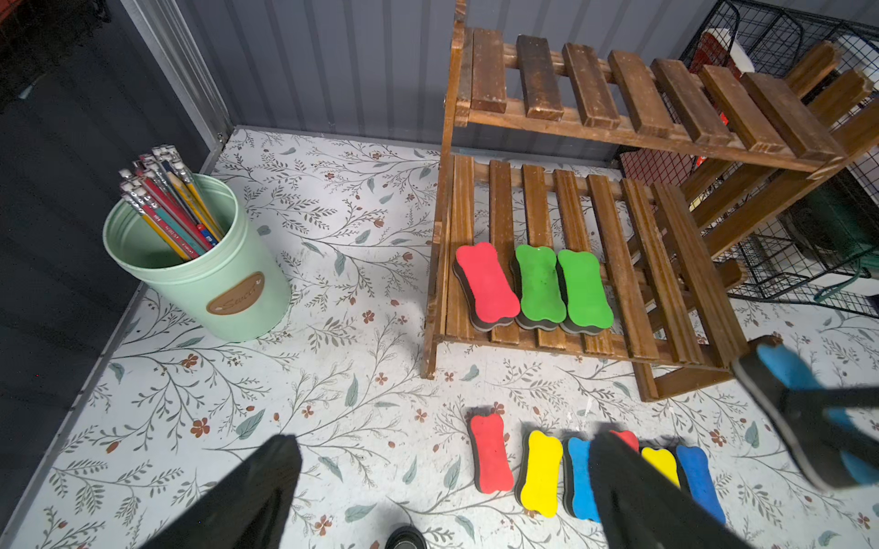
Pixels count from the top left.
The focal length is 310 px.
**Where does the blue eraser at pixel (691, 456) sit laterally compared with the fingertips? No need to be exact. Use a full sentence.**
Laterally, the blue eraser at pixel (691, 456) lies away from the gripper tips by 28 cm to the right.

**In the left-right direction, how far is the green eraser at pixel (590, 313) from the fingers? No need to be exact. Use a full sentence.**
Centering the tool tip on the green eraser at pixel (590, 313) calls for a sideways translation of 12 cm to the right.

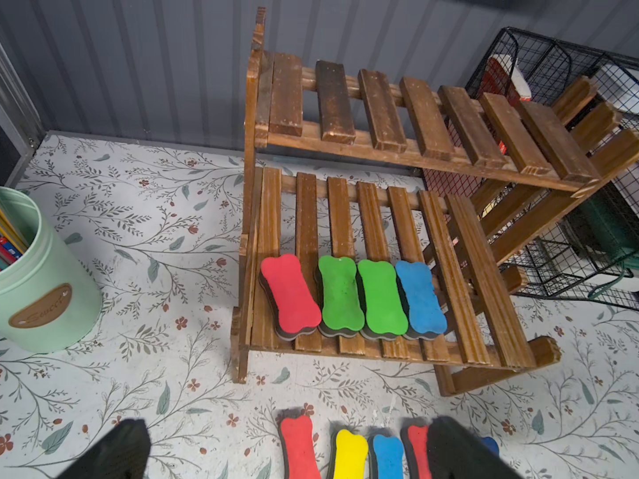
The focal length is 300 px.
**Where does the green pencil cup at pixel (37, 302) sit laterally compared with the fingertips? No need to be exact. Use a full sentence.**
Laterally, the green pencil cup at pixel (37, 302) lies away from the gripper tips by 24 cm to the left.

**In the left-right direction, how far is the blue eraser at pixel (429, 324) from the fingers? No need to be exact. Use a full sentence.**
Centering the tool tip on the blue eraser at pixel (429, 324) calls for a sideways translation of 13 cm to the right.

